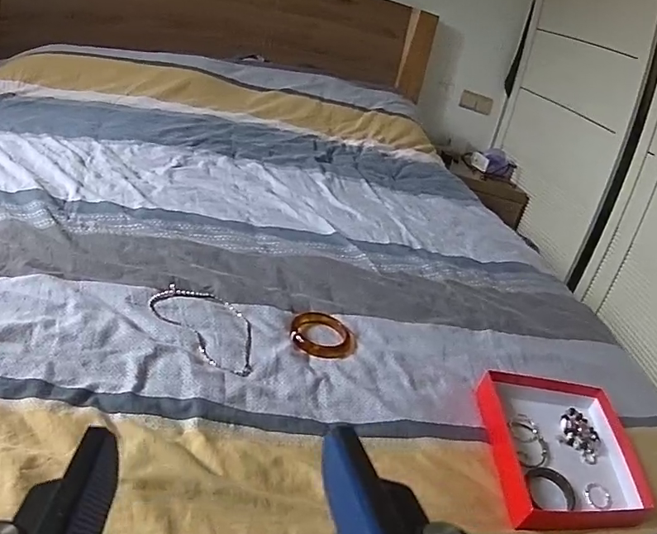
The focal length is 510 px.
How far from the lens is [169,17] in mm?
1704

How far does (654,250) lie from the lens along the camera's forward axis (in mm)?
1426

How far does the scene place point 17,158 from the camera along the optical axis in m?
0.838

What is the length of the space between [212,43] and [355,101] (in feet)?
1.963

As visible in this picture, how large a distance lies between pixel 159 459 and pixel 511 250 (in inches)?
36.60

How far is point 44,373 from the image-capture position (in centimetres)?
42.3

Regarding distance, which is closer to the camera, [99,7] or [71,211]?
[71,211]

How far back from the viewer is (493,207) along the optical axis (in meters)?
2.068

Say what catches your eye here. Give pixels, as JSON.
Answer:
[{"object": "silver chain necklace", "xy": [203, 326]}, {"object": "amber bangle", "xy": [322, 336]}]

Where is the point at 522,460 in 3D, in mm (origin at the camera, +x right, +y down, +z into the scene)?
(234, 214, 530)

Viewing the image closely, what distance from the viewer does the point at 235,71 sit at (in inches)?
63.78

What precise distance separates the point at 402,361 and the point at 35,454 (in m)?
0.429

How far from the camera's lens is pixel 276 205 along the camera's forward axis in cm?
94.9

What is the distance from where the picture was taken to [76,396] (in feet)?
1.364

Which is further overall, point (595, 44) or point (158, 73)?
point (595, 44)

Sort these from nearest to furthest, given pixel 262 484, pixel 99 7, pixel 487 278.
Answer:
pixel 262 484 < pixel 487 278 < pixel 99 7

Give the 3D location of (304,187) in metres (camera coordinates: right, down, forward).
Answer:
(-0.048, -0.169, 1.075)

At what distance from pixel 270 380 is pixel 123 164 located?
0.625 meters
